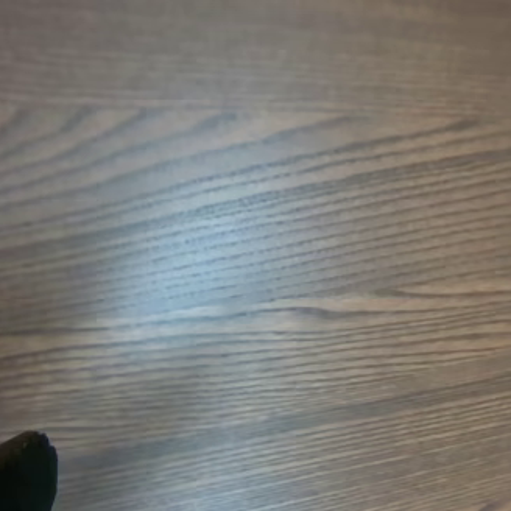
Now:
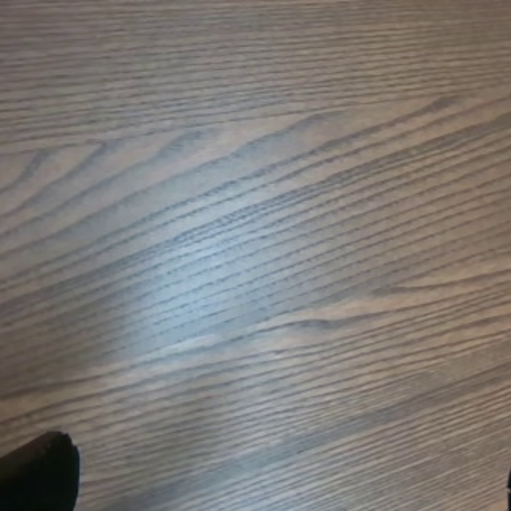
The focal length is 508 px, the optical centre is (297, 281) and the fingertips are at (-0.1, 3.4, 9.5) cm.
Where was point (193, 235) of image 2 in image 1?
[215, 210]
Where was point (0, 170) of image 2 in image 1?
[43, 119]
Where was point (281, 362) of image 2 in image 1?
[278, 343]
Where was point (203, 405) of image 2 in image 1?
[199, 372]
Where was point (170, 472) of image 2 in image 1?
[159, 431]
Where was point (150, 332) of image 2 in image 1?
[160, 295]
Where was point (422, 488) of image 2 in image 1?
[393, 484]
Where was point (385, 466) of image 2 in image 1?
[361, 458]
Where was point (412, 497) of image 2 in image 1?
[382, 491]
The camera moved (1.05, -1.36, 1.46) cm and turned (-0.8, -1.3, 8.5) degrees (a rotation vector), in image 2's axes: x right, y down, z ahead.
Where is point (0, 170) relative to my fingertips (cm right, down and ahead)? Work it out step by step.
In image 1: (43, 119)
Lens distortion: small
With the camera's turn undone = (43, 119) rotated by (0.8, 1.3, -8.5) degrees = (35, 151)
Shift in x = 35 − 0 = 35 px
Pixels from centre = 35 − 297 = -262 px
Depth = (focal length × move right − pixels from centre × move ahead) ÷ shift = (508 × 1.05 − (-262) × 1.46) ÷ 35 = (533.4 − (-382.52)) ÷ 35 = 915.92 ÷ 35 = 26.2 cm
Right of the camera ≈ -15.5 cm
Down from the camera ≈ -5.8 cm
From the fingertips = (right, down, depth) − fingertips = (-15.5, -5.8, 26.2) − (-0.1, 3.4, 9.5) = (-15.4, -9.2, 16.7) cm
Between the fingers? no
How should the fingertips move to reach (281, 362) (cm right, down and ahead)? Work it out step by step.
In image 1: (278, 343)
Lens distortion: small
With the camera's turn undone = (278, 343) rotated by (0.8, 1.3, -8.5) degrees = (298, 337)
Shift in y = 337 − 362 = -25 px
Pixels from centre = 337 − 281 = 56 px
Depth = (focal length × move down − pixels from centre × move ahead) ÷ shift = (508 × (-1.36) − 56 × 1.46) ÷ (-25) = (-690.88 − 81.76) ÷ (-25) = -772.64 ÷ (-25) = 30.9 cm
Right of the camera = (x − centre x) × depth ÷ focal length = (281 − 297) × 30.9 ÷ 508 = -1.0 cm
Down from the camera = (y − centre y) × depth ÷ focal length = (362 − 281) × 30.9 ÷ 508 = 4.9 cm
From the fingertips = (right, down, depth) − fingertips = (-1.0, 4.9, 30.9) − (-0.1, 3.4, 9.5) = (-0.9, 1.5, 21.4) cm
Between the fingers? no
